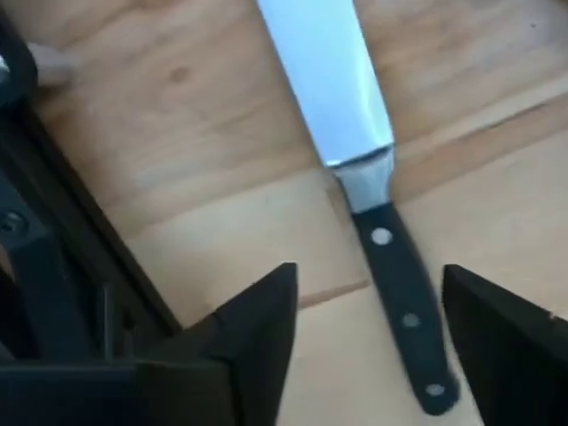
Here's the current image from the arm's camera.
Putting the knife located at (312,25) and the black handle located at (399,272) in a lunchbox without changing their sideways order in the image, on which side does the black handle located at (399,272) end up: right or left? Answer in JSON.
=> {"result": "right"}
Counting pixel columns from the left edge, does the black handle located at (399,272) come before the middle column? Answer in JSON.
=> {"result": "no"}
